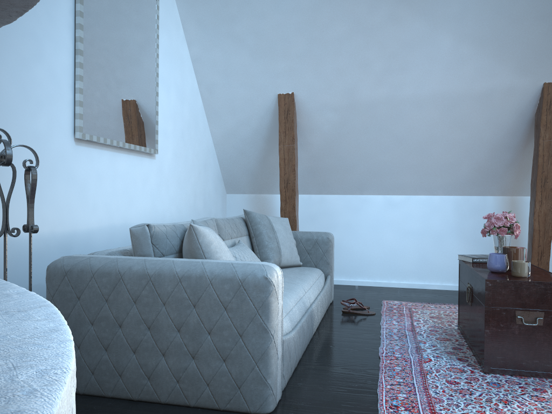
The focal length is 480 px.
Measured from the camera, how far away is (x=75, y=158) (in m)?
2.73

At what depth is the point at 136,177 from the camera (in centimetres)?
340

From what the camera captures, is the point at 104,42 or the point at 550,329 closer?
the point at 550,329

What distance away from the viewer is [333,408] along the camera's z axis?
2.04 meters

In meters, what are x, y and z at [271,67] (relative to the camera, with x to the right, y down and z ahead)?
(-0.04, -1.24, 4.23)

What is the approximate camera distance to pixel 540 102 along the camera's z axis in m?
3.97

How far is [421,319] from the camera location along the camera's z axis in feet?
11.8

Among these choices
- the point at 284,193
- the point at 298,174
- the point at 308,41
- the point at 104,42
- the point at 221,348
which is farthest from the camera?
the point at 298,174

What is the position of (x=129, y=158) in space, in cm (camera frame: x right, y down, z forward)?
(-101, -33, 331)

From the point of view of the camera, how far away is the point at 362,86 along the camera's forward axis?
4200mm

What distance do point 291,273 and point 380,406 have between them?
161 cm

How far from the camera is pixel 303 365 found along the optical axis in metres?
2.57

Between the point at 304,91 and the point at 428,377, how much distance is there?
2.75m

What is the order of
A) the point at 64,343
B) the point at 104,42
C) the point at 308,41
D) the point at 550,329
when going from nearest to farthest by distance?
the point at 64,343 < the point at 550,329 < the point at 104,42 < the point at 308,41

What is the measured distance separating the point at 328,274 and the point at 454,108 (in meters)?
1.82

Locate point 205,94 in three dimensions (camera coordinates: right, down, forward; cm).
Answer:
(-67, -107, 454)

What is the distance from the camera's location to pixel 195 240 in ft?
7.42

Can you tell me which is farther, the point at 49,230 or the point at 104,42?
the point at 104,42

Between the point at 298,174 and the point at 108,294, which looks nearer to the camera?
the point at 108,294

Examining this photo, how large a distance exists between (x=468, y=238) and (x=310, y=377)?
301 centimetres

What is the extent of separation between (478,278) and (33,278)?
236 cm

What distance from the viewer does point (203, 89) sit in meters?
4.50

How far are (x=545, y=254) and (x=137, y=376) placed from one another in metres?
3.58
